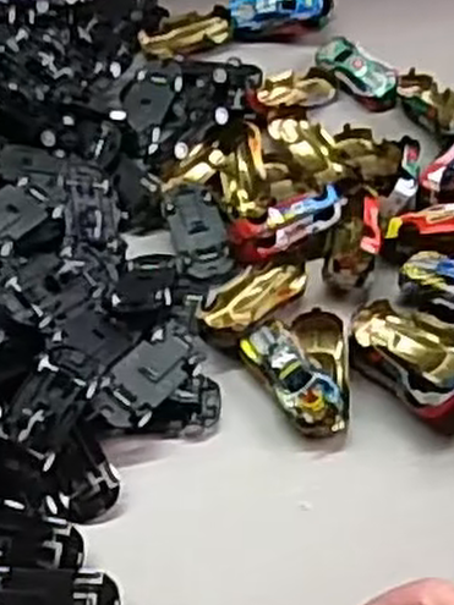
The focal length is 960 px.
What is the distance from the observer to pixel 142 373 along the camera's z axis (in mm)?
462

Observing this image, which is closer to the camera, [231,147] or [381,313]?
[381,313]

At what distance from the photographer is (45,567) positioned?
41.5 cm

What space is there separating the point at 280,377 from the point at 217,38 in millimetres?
283

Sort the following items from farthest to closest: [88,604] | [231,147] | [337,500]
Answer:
[231,147] → [337,500] → [88,604]

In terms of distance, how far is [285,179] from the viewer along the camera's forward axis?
573mm

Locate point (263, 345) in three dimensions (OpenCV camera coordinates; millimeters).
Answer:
(18, 22, 481)

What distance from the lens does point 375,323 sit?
1.597 feet

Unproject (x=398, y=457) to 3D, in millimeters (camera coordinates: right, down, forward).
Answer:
(83, 75, 460)

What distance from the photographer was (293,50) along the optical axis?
0.646 m

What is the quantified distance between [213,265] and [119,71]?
0.165 metres

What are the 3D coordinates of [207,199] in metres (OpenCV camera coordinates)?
(-0.011, -0.058, 0.544)

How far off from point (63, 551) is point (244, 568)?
0.267 feet

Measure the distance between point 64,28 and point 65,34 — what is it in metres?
0.012

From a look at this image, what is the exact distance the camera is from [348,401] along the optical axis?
18.33 inches

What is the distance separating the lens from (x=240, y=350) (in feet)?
1.602

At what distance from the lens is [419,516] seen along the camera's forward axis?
440 mm

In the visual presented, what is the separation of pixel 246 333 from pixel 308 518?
0.328 ft

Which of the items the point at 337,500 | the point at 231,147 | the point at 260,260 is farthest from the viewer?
the point at 231,147

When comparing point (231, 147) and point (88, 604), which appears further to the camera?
point (231, 147)

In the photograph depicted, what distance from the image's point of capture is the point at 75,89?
58.7cm

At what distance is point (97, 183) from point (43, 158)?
0.036m
